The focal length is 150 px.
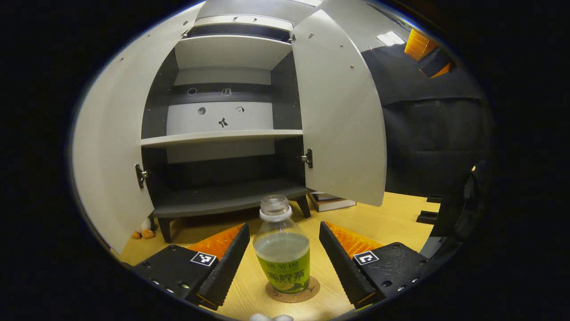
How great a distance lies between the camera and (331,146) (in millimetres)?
333

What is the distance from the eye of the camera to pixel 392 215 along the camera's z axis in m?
0.37

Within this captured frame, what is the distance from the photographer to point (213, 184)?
1.701ft

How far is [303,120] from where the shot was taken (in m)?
0.41

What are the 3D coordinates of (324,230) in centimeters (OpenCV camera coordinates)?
(3.8, 7.9, 13.1)

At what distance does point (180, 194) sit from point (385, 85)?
1629 mm

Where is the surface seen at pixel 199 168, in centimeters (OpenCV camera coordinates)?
(-35.1, 2.3, 49.4)

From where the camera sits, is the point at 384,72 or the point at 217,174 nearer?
the point at 217,174

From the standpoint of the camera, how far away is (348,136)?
0.28 meters

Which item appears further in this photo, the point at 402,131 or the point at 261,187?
the point at 402,131

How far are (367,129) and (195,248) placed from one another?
0.32 meters

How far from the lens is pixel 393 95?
0.84 meters

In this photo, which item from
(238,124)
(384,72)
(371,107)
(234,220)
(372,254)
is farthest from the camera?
(384,72)

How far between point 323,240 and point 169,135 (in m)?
0.64

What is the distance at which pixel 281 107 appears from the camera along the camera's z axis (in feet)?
1.79

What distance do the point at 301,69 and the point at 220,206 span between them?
1.711 feet

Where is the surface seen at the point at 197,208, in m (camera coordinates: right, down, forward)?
(-0.229, 0.130, 0.295)

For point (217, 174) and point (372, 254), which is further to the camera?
point (217, 174)

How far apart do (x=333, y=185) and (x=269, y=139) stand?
31.3cm

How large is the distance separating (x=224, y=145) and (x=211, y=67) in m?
0.45

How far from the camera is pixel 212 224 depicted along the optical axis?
410 mm

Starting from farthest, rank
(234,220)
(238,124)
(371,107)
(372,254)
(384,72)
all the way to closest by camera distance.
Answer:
(384,72), (238,124), (234,220), (371,107), (372,254)

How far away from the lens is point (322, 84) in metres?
0.32
